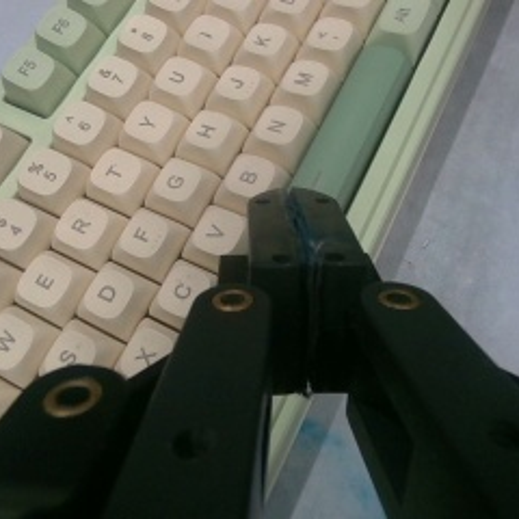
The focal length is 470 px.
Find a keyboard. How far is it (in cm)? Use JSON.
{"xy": [169, 107], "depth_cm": 15.0}
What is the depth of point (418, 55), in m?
0.151
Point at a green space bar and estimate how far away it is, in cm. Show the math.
Position in the image: (342, 148)
Edge pixels: (331, 110), (382, 135)
Size in the image = √((382 - 331)² + (135 - 110)²) = 57 px
Actual size ≈ 1.7 cm
Depth = focal length · actual size / size in the image = 470 · 1.7 / 57 = 14.0 cm
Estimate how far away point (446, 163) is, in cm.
16.1
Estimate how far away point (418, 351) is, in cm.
6.6
